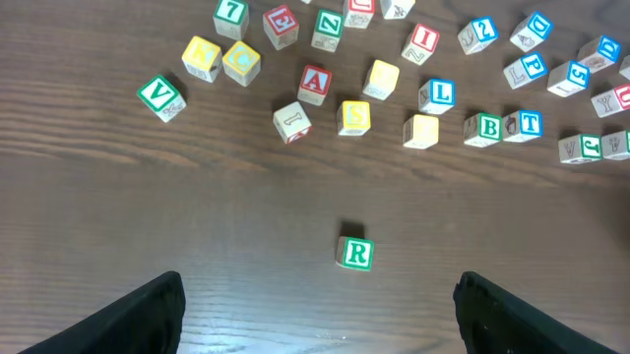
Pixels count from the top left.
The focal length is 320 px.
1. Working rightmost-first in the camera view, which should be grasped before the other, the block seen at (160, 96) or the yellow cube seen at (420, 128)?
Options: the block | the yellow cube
the yellow cube
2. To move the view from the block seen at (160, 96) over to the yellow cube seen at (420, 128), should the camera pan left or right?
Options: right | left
right
